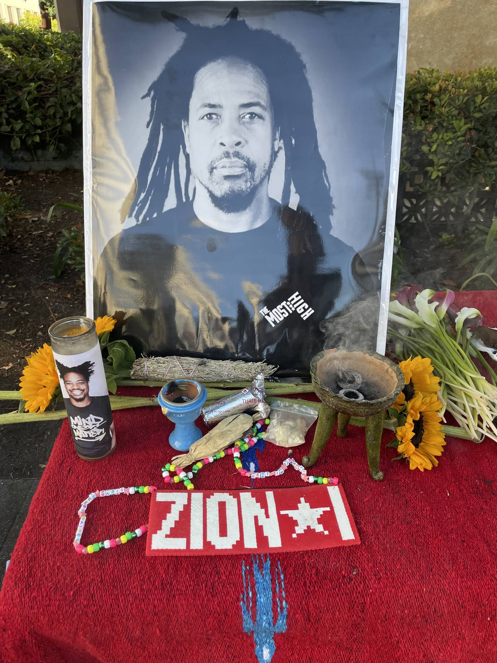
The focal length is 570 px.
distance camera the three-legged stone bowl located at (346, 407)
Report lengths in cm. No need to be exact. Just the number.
71

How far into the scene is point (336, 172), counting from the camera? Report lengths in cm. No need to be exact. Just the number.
90

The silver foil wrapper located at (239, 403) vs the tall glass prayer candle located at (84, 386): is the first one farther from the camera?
yes

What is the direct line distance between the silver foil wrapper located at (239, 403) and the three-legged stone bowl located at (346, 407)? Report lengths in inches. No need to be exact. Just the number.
8

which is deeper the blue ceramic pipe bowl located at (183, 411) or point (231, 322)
point (231, 322)

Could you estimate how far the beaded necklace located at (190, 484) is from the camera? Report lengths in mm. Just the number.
778

